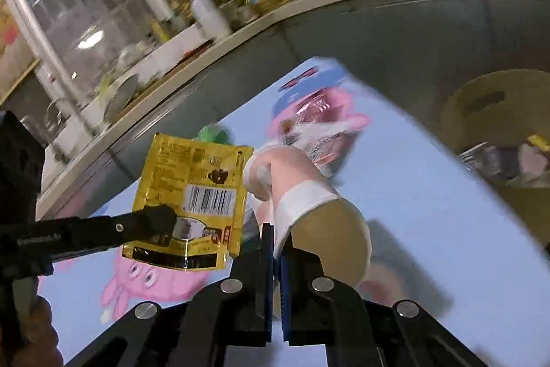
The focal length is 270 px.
Operator: Is the barcode too wide relative to a 0.79 centimetres gripper opening?
Robot: yep
Operator: With respect to the barcode located at 198,201, what is the relative position of the pink-and-white paper cup located at 291,197 along the camera's left/right, up/down and forward/back axes?
Robot: right 5.8 centimetres, up 1.0 centimetres and back 5.9 centimetres
Operator: Which direction, right or left, would a robot push the pink-and-white paper cup to get it to the round beige waste bin located at 502,107?
Robot: right
Operator: Answer up or down. In the frame, which way is the pink-and-white paper cup from the round beige waste bin located at 502,107?
Robot: down
Operator: What depth direction, closer to the camera or farther from it, takes the round beige waste bin located at 502,107 to the barcode?
Robot: closer
